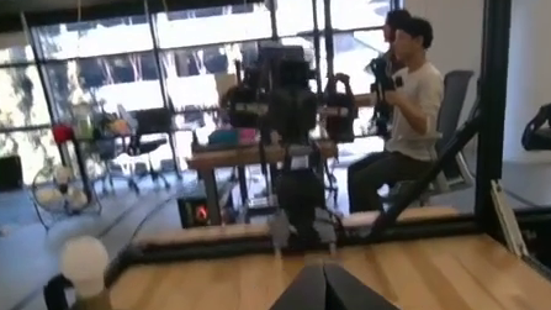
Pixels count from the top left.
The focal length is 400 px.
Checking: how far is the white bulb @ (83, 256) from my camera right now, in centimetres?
50.4 cm
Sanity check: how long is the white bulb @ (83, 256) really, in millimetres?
79 mm
